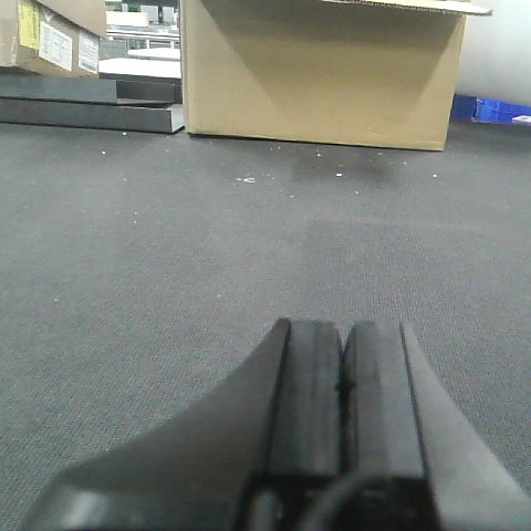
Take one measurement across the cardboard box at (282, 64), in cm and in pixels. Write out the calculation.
True size ≈ 43.2 cm
Endpoints: (183, 58), (455, 76)
Apparent size = √((455 − 183)² + (76 − 58)²) = 273 px
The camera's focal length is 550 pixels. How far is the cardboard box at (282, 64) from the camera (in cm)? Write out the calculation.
Depth = focal length × true size ÷ apparent size = 550 × 43.2 ÷ 273 = 87.0 cm
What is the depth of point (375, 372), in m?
0.094
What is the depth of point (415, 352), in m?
0.103
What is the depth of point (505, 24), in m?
1.002
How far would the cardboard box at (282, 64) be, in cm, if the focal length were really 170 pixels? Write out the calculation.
Depth = focal length × true size ÷ apparent size = 170 × 43.2 ÷ 273 = 26.9 cm
